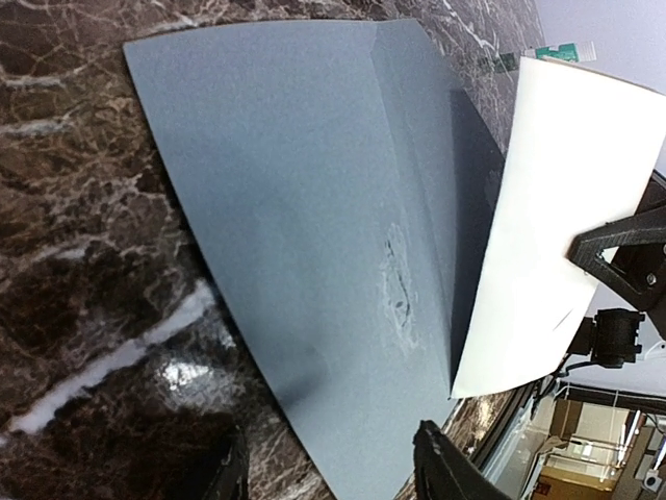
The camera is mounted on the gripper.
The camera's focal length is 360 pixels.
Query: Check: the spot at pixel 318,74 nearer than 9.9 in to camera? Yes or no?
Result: yes
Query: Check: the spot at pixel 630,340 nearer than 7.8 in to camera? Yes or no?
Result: no
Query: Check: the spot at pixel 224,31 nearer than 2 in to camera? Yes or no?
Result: no
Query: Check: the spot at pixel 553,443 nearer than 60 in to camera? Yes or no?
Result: yes
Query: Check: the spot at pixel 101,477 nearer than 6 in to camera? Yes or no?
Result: yes
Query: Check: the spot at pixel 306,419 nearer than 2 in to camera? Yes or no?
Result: no
